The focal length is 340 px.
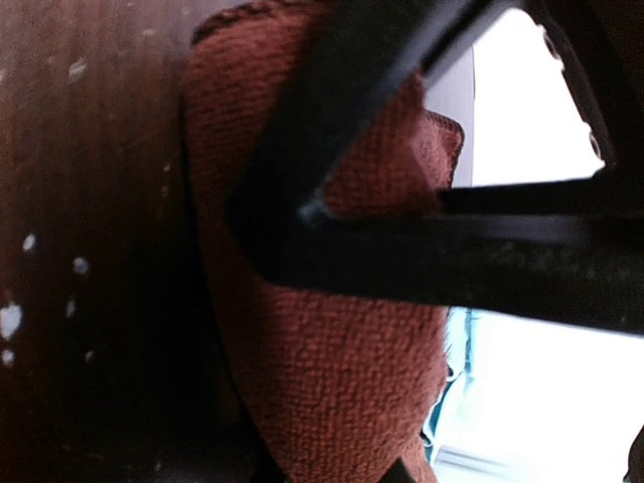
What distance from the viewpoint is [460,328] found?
16.89 inches

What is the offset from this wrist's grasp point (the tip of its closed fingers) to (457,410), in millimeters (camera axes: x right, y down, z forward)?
(238, 260, 452)

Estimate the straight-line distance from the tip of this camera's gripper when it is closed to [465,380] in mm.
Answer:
506

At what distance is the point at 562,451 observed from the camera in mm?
445

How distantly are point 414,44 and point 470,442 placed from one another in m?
0.707

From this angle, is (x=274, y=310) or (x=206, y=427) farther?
(x=206, y=427)

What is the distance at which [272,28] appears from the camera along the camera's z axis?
0.040m

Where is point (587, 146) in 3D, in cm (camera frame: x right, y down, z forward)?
(36.9, -13.2, 37.4)

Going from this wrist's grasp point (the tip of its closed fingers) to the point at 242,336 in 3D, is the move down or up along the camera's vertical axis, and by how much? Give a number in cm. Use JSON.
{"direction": "up", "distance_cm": 3.7}

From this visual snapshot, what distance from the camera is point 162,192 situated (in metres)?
0.059

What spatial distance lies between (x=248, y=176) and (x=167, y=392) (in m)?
0.052

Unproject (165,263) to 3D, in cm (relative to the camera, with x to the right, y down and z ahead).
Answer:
(-3.2, 0.5, 6.2)

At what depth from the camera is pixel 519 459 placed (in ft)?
1.611

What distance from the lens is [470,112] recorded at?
39.4 cm

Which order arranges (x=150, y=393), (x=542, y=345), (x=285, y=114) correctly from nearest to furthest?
(x=285, y=114) → (x=150, y=393) → (x=542, y=345)

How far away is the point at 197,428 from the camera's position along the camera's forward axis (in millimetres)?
72

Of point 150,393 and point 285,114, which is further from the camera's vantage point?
point 150,393

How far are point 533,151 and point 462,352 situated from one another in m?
0.309

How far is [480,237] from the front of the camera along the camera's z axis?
3.1cm

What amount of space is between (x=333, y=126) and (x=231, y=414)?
8.2 centimetres

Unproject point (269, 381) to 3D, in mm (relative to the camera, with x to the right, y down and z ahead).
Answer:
(-10, 25, 56)

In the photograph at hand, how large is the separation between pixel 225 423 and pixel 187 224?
5.6cm

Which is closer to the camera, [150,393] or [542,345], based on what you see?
[150,393]

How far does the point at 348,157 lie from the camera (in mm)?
43

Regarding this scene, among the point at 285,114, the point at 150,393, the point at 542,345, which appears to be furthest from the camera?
the point at 542,345

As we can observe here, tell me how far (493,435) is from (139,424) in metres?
0.662

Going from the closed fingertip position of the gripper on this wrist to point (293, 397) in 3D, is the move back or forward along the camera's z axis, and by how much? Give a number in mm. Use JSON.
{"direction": "back", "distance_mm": 37}
